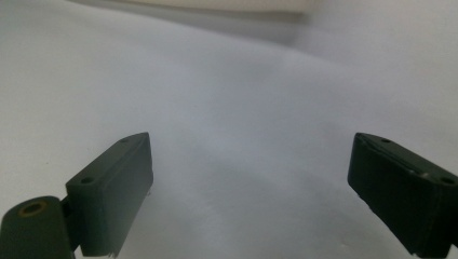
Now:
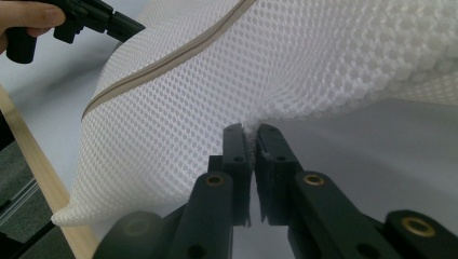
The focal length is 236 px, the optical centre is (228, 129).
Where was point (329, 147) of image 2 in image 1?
[118, 105]
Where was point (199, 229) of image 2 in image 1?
on the gripper
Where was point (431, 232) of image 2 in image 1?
on the gripper
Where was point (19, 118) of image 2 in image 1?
out of view
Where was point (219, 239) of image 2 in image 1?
on the gripper
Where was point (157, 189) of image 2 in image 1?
out of view
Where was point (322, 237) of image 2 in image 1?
on the gripper
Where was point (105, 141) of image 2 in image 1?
out of view
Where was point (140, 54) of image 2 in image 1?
out of view
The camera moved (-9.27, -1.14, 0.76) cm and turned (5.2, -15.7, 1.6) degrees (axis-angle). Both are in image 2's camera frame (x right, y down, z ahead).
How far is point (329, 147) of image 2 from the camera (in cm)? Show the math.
Same point in image 1: (118, 105)
Lens distortion: small
Corrected for the turn = (118, 105) rotated by (-5.2, 15.7, -1.6) degrees = (189, 130)
Shift in x = 189 - 329 = -140 px
Pixels from centre = 189 - 228 = -39 px
Depth = (focal length · move right - pixels from centre · move ahead) / shift = (236 · (-9.27) - (-39) · 0.76) / (-140) = (-2187.72 - (-29.64)) / (-140) = -2158.08 / (-140) = 15.4 cm
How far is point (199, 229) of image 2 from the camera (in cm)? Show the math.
Same point in image 1: it moves with the camera, so can't triangulate
Depth ≈ 5.1 cm
